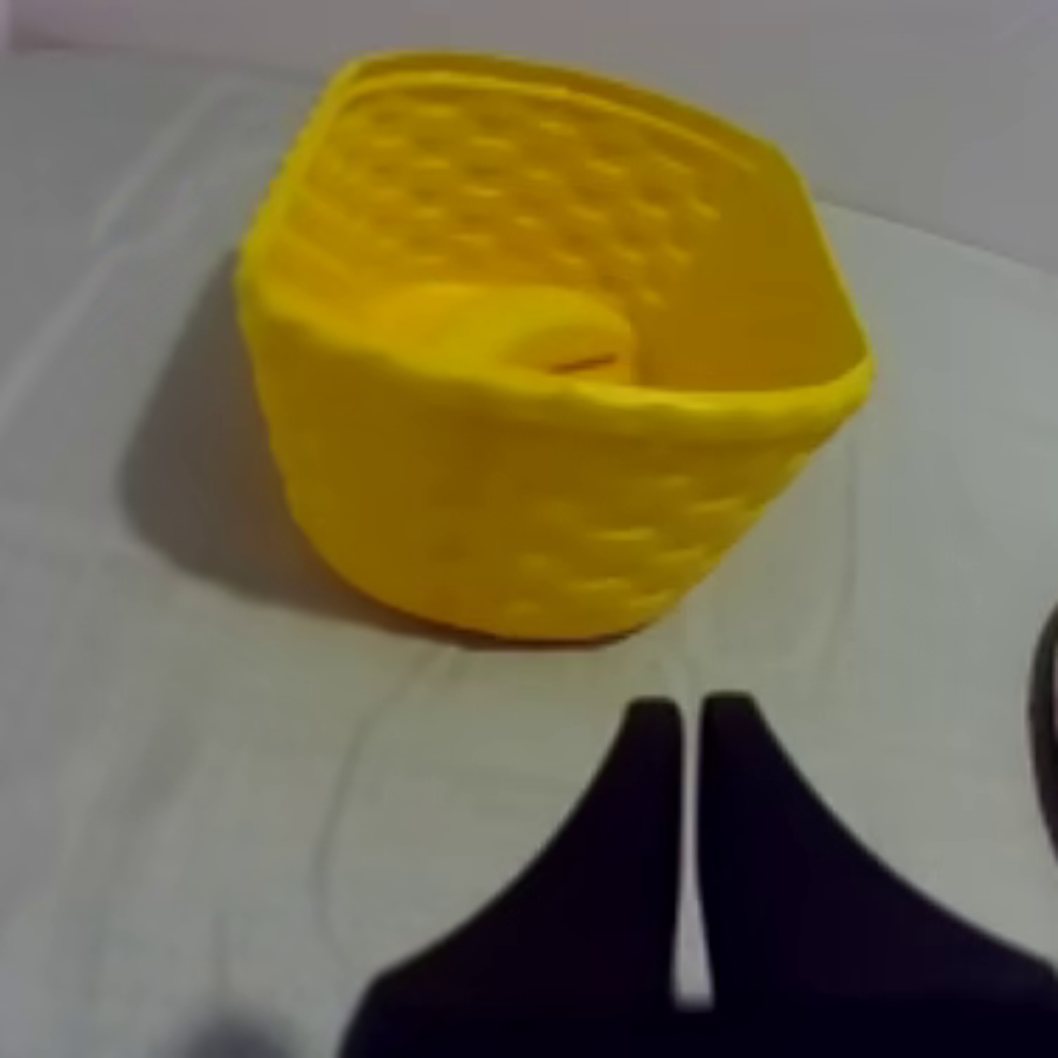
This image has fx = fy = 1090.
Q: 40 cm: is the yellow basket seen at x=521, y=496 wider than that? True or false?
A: False
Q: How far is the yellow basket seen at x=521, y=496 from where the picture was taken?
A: 30.5 cm
